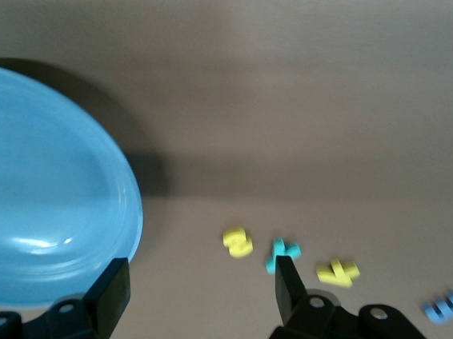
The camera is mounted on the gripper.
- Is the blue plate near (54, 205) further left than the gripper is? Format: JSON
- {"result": true}
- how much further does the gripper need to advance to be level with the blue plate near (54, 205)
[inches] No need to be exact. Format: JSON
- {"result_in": 3}
